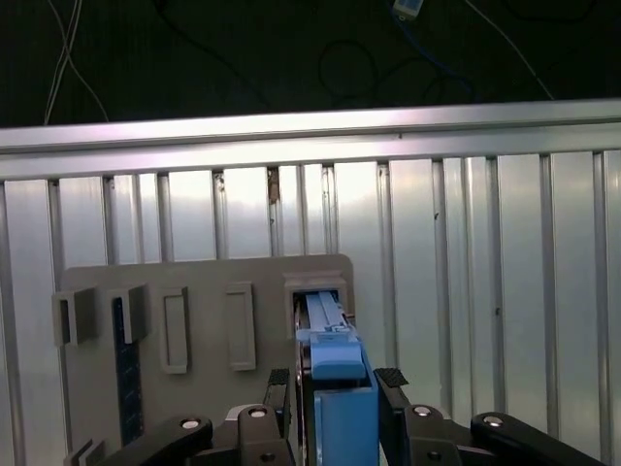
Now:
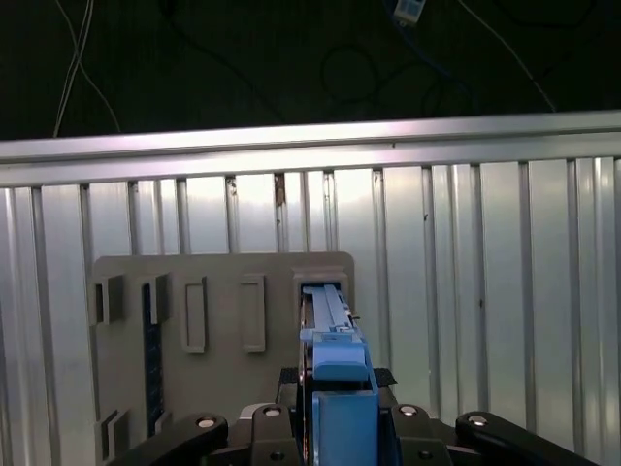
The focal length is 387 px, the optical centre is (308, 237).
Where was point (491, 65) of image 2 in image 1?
[493, 60]
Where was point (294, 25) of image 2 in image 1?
[290, 20]
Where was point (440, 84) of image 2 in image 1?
[440, 80]
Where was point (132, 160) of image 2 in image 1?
[108, 152]
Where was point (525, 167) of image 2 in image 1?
[546, 160]
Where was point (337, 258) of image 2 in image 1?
[334, 262]
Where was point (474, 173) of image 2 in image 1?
[491, 166]
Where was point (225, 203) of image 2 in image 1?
[212, 201]
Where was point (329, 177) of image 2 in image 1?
[328, 171]
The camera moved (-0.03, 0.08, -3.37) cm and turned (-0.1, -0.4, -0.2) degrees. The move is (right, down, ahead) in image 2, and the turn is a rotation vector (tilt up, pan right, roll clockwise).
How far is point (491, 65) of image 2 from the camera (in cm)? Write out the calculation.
Match in image 1: (493, 60)
Lens distortion: small
Without the rotation = (493, 60) rotated by (0.1, 0.4, 0.2) degrees = (497, 59)
Shift in x = 497 - 491 = 6 px, too small to triangulate
Estimated depth ≈ 113.8 cm
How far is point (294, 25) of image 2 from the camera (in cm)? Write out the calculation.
Match in image 1: (290, 20)
Lens distortion: small
Without the rotation = (290, 20) rotated by (0.1, 0.4, 0.2) degrees = (293, 19)
Shift in y = 19 - 25 = -6 px, too small to triangulate
Estimated depth ≈ 113.0 cm
